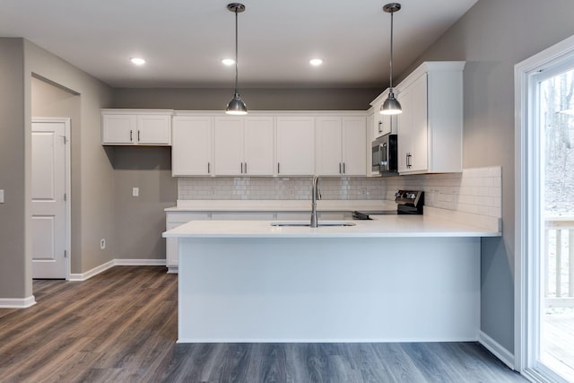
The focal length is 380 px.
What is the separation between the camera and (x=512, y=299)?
2475 millimetres

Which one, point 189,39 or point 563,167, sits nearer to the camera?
point 563,167

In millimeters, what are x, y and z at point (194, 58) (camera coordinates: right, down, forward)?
(-1044, -1494, 4277)

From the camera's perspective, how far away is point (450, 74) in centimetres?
312

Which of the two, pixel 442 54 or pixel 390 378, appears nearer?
pixel 390 378

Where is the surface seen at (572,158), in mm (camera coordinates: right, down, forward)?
(1587, -184, 2111)

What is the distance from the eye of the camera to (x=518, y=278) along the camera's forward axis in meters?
2.40

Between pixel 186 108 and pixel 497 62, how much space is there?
4124 mm

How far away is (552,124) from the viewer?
226 cm

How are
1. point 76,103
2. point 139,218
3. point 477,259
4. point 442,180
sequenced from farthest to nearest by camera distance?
point 139,218 → point 76,103 → point 442,180 → point 477,259

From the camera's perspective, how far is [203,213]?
198 inches

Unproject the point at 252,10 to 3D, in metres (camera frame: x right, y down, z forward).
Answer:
(-0.28, -1.48, 3.10)

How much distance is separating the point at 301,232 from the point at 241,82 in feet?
10.7

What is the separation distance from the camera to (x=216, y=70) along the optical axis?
4.71 meters

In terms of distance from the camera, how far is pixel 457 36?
3262mm

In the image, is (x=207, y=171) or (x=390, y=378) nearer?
(x=390, y=378)

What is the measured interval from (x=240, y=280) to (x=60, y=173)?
3.21 meters

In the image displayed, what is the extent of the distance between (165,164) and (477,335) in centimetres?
448

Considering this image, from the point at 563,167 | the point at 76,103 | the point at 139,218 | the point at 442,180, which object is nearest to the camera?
the point at 563,167

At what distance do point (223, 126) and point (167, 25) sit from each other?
1907 millimetres

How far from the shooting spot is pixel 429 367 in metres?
2.49

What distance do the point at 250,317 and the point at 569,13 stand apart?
2722 mm

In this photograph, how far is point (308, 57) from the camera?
426 cm
